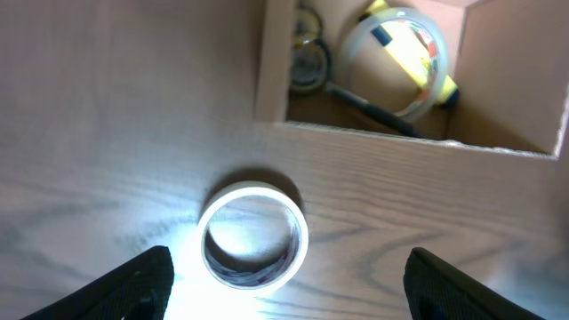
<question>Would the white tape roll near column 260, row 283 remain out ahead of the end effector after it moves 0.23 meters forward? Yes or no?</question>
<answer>no</answer>
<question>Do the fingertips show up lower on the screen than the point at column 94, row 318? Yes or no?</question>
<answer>no</answer>
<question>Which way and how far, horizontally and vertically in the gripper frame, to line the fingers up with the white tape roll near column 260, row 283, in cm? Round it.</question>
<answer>left 2 centimeters / down 12 centimeters</answer>
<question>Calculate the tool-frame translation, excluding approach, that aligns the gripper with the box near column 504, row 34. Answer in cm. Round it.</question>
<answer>right 17 centimeters / up 6 centimeters</answer>
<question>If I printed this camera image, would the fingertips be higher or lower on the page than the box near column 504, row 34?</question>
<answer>lower</answer>
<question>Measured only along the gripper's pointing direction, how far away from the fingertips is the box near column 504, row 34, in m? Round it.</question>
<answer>0.18 meters</answer>
